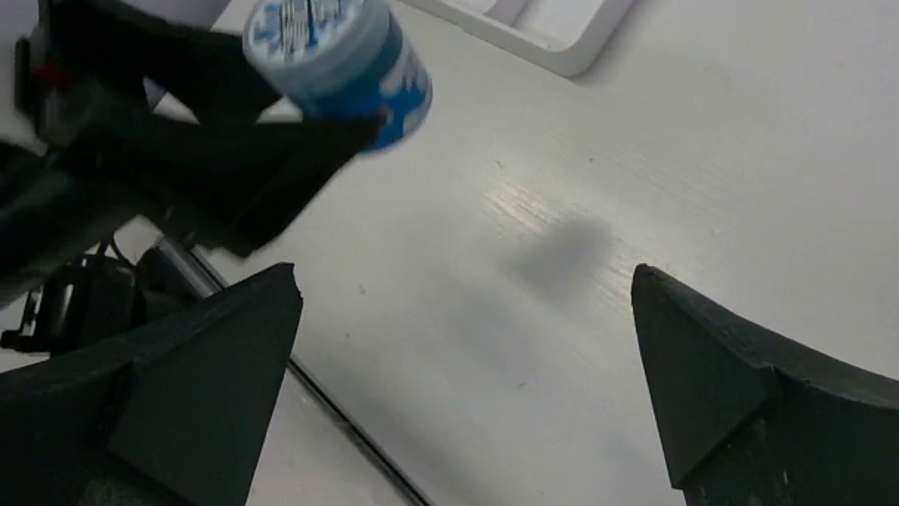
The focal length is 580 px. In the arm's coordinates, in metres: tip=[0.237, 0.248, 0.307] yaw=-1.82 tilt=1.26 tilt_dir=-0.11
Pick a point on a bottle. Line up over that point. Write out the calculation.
Bottle: at (323, 37)
Spot straight below the gripper: (645, 368)
Offset right in the image ≈ -0.078 m
Offset up in the image ≈ 0.113 m
Image right, in the arm's axes = (cos(yaw), sin(yaw)) = (cos(-1.82), sin(-1.82)) = (-0.247, -0.969)
Image up, in the arm's axes = (-sin(yaw), cos(yaw)) = (0.969, -0.247)
Move = offset right × image right + offset up × image up = -0.078 × (-0.247, -0.969) + 0.113 × (0.969, -0.247) = (0.129, 0.048) m
Goal = tip + move = (0.237, 0.248) + (0.129, 0.048) = (0.366, 0.296) m
Distance to move = √(0.129² + 0.048²) = 0.138 m
Already lined up (within 0.02 m)? 0.138 ≥ 0.02, so no
